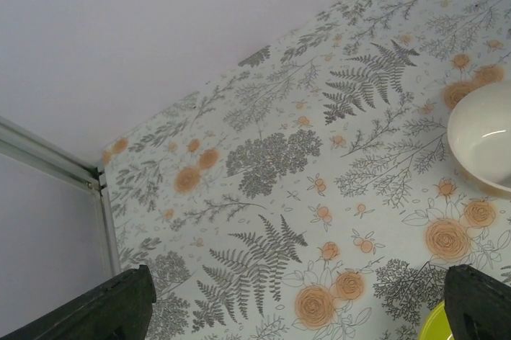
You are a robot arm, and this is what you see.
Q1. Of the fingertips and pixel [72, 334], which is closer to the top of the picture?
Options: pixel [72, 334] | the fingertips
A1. the fingertips

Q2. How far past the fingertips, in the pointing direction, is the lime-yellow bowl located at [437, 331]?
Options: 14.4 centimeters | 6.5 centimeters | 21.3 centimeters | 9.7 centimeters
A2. 9.7 centimeters

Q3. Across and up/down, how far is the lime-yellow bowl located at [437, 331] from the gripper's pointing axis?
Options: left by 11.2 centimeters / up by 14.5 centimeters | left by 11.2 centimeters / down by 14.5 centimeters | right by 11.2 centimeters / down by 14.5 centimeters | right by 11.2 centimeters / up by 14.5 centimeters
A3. right by 11.2 centimeters / down by 14.5 centimeters

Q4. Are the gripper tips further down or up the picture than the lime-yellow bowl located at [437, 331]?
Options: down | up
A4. up

